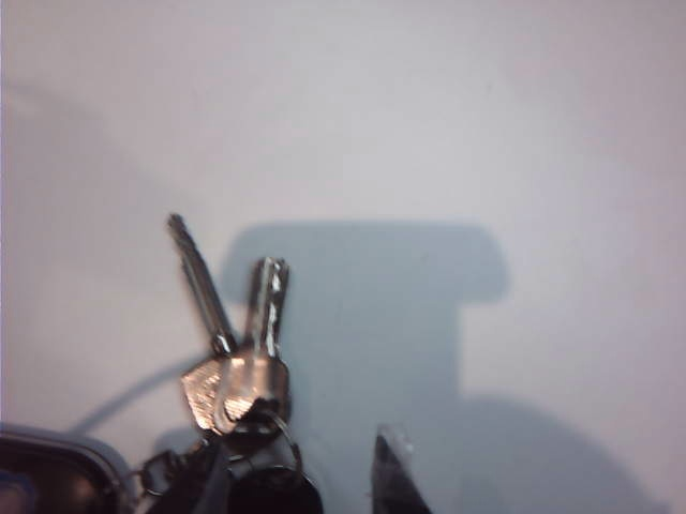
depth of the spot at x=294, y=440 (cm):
13.9
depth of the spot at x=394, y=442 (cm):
14.1
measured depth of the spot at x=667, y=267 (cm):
15.5
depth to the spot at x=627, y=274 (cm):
15.4
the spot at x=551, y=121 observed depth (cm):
15.9
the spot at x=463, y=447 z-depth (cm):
14.3
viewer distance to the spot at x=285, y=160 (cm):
15.0
